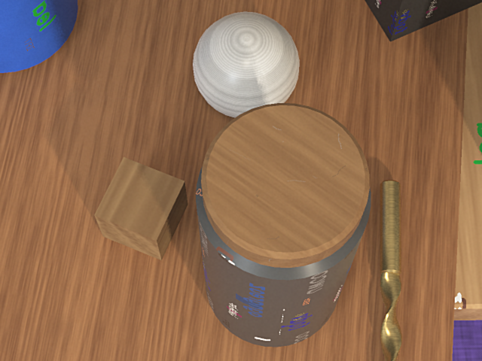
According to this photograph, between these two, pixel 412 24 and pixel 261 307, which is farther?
pixel 412 24

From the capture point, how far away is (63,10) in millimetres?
529

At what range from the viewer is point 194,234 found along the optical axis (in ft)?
1.69

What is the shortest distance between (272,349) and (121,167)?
0.12 m

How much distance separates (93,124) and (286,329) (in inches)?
6.58

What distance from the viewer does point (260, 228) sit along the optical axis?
0.36 meters

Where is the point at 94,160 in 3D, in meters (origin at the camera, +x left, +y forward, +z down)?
(0.080, 0.530, -0.011)

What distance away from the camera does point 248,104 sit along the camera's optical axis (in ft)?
1.64

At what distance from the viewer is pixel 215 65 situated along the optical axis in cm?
49.6

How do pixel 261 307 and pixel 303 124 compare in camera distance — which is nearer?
pixel 303 124

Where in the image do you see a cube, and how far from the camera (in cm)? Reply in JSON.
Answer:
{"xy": [141, 208], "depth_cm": 48.3}

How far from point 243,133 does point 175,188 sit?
121 mm

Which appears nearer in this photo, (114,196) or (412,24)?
(114,196)

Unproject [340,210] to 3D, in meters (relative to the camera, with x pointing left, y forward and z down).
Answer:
(-0.037, 0.362, 0.011)

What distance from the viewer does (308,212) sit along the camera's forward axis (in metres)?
0.36

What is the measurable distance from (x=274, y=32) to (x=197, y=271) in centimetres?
13.0

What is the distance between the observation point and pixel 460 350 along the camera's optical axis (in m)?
1.29

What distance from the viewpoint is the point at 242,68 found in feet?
1.61
